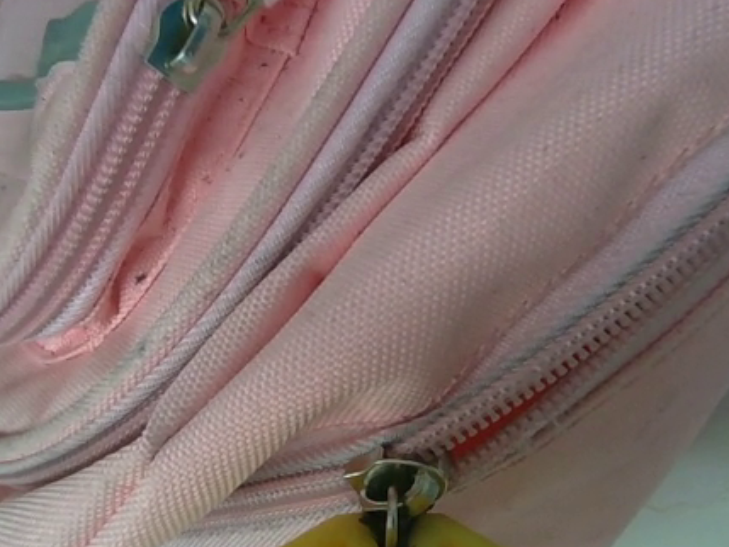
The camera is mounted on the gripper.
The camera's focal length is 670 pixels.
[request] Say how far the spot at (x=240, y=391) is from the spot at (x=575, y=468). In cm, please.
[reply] It's about 6.4 cm.
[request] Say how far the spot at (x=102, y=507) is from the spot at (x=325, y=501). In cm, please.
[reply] It's about 3.8 cm.
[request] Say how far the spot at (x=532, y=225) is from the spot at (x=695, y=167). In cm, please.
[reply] It's about 2.6 cm.
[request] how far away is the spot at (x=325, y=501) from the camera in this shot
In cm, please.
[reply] Its depth is about 10.5 cm.
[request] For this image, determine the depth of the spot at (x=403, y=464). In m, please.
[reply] Maybe 0.095 m.
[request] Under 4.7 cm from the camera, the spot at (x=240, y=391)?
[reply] no
